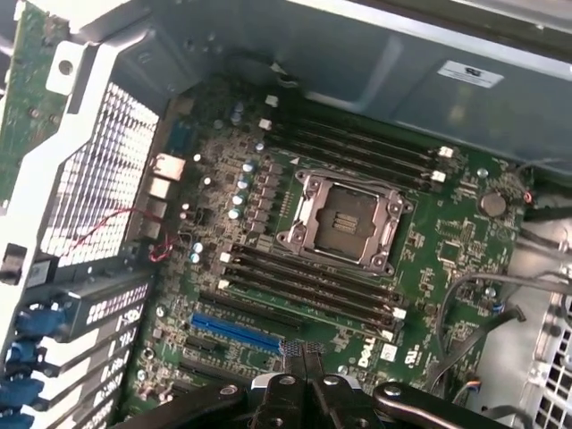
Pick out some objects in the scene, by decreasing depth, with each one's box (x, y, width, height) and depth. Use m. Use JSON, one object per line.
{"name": "black cable", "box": [516, 238, 56, 27], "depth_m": 0.311}
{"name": "black cable", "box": [519, 229, 53, 26], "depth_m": 0.310}
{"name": "green computer motherboard", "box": [122, 79, 402, 337], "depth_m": 0.306}
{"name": "black cable", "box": [524, 206, 48, 17], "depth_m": 0.304}
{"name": "black cable", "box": [482, 405, 52, 24], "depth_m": 0.304}
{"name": "green circuit board", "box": [122, 80, 402, 336], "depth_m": 0.298}
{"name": "black cable", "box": [430, 372, 22, 28], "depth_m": 0.292}
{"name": "black cable", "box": [559, 295, 13, 35], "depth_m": 0.287}
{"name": "black cable", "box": [498, 270, 71, 33], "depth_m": 0.277}
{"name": "black cable", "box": [426, 307, 100, 85], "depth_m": 0.276}
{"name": "green circuit board", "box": [0, 2, 69, 201], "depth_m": 0.274}
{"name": "black cable", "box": [223, 48, 51, 25], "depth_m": 0.254}

